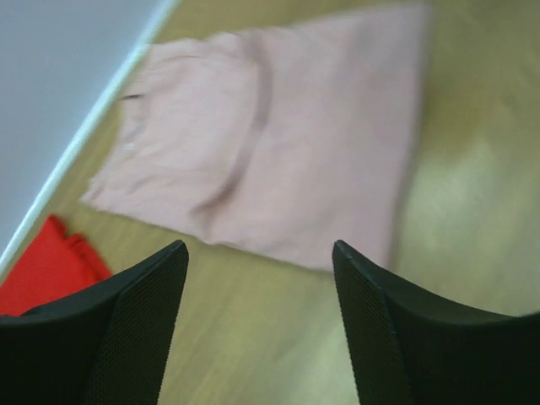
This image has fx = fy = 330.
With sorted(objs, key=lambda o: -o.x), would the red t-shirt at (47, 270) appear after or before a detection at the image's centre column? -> After
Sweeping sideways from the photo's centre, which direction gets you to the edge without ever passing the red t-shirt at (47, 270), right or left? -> Right
